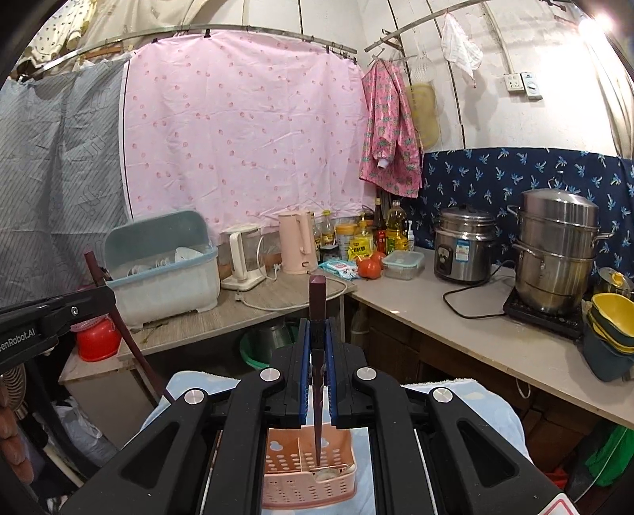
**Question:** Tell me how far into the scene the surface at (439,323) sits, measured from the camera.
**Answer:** 0.601 m.

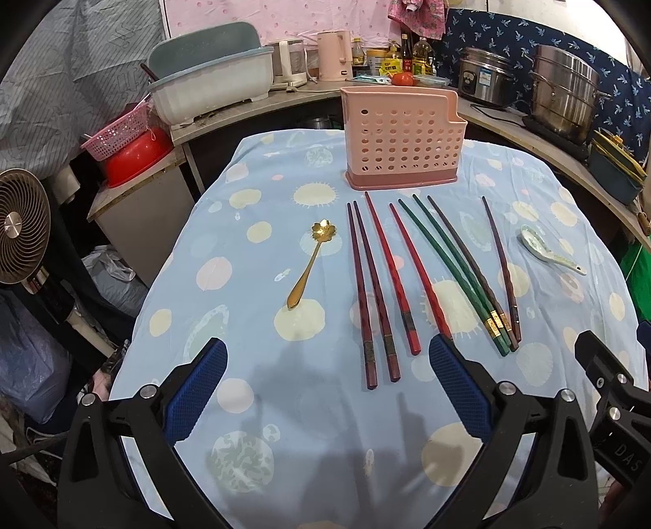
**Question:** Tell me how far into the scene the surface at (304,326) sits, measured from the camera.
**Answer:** 0.217 m.

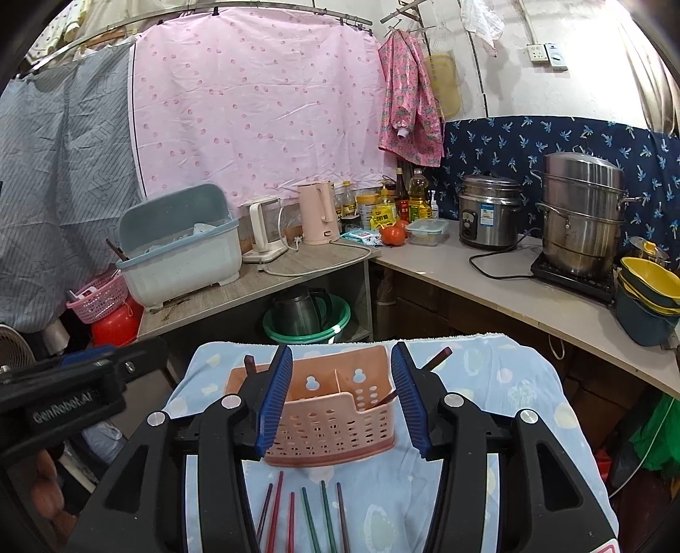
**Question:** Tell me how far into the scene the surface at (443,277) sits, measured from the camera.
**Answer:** 0.703 m.

